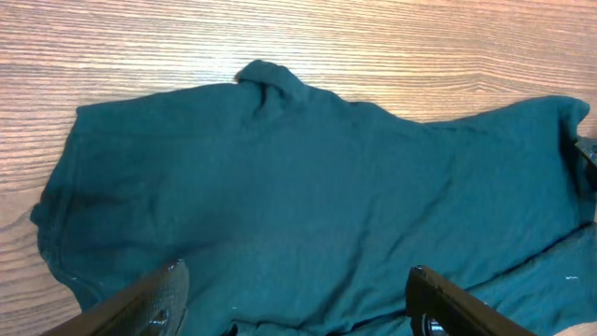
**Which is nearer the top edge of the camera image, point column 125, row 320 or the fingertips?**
The fingertips.

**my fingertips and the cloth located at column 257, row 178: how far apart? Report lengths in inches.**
7.1 inches.

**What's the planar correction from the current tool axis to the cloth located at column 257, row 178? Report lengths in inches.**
Left by 1.5 inches and down by 2.2 inches.

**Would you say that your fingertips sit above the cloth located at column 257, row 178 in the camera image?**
No.

